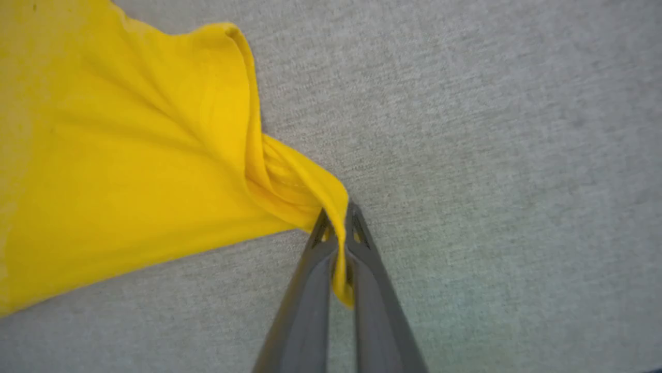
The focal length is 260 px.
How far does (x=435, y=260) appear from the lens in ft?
0.36

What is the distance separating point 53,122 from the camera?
0.405 feet

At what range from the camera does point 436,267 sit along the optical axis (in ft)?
0.36
